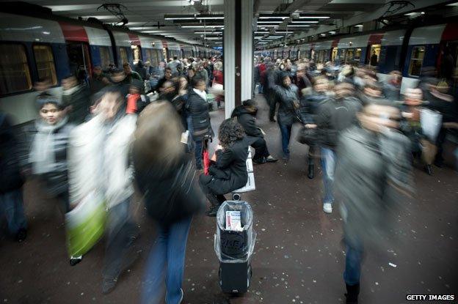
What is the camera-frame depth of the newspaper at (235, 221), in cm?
258.0
